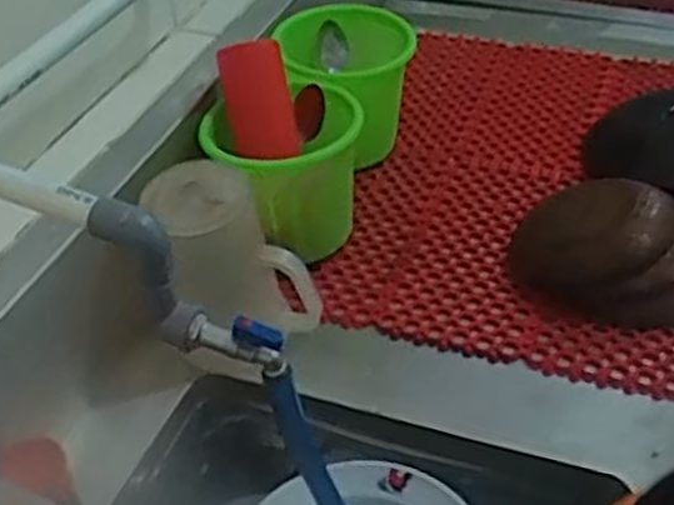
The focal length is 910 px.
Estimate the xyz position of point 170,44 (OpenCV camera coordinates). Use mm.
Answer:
(-169, -212, 932)

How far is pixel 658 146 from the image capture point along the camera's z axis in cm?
95.9

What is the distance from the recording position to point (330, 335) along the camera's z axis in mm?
828

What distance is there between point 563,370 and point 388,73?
347 mm

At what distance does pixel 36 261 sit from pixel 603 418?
482 millimetres

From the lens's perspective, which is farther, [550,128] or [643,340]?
[550,128]

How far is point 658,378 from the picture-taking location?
0.791 meters

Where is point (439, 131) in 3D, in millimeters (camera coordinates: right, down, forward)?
(119, -140, 1059)

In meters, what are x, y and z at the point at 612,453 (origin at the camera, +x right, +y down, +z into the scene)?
(0.224, 0.164, 0.744)

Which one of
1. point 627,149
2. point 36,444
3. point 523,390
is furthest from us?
point 627,149

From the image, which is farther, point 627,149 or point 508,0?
point 508,0

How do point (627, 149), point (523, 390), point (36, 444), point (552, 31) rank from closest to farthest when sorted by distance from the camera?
1. point (36, 444)
2. point (523, 390)
3. point (627, 149)
4. point (552, 31)

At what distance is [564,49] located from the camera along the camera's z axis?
3.867 ft

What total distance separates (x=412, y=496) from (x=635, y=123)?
0.488 m

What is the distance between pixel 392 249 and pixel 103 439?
33.3 cm

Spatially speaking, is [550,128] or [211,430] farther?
[550,128]

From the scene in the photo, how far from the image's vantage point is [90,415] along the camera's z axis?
2.620 feet

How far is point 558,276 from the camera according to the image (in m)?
0.846

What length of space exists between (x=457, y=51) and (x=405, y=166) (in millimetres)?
233

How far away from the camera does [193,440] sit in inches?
31.73

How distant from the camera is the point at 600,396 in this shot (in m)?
0.781

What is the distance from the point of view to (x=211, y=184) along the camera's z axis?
76.2cm

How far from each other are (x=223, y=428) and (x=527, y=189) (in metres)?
0.417
